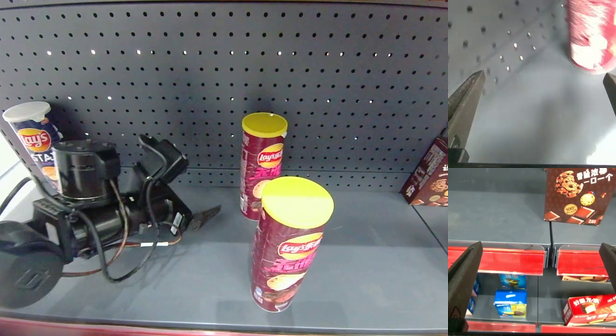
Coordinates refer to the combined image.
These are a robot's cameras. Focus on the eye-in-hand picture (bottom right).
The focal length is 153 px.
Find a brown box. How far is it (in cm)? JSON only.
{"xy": [581, 193], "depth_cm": 20.5}
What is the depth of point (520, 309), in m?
0.48
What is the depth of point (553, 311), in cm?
55.8
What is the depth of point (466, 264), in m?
0.10
